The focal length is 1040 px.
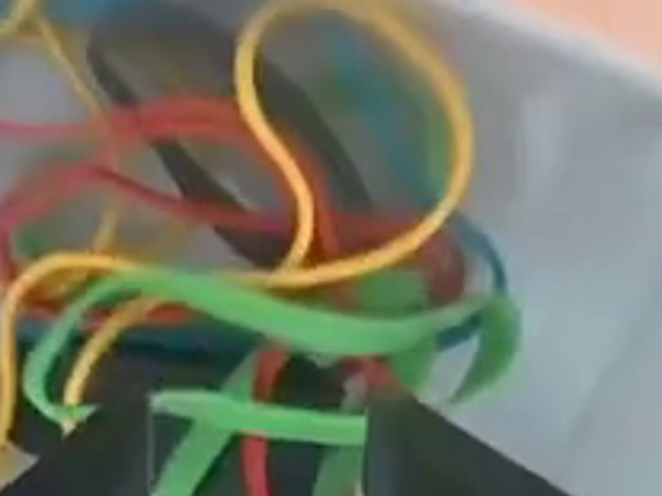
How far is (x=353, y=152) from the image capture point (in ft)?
0.544

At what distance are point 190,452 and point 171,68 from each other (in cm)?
5.9

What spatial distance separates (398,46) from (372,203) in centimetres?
2.5

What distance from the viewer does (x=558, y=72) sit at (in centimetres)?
17.0

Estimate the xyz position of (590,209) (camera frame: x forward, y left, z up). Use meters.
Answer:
(0.179, -0.041, 0.006)

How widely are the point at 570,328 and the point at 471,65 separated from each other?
4.8 cm

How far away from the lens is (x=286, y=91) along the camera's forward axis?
0.527 feet

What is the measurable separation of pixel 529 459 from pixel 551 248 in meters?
0.037

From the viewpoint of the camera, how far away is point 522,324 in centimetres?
18.2

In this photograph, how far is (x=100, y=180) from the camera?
164mm

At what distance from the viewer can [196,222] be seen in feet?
0.536

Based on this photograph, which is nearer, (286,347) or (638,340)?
(286,347)

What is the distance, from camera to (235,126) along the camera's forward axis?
0.510 ft

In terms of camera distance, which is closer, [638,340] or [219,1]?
[219,1]

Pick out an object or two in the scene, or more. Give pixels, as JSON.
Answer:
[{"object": "green band", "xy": [209, 443]}]

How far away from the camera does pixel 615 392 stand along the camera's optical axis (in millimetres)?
181

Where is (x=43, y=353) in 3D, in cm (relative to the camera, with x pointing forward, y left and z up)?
(15.2, 4.3, -1.6)
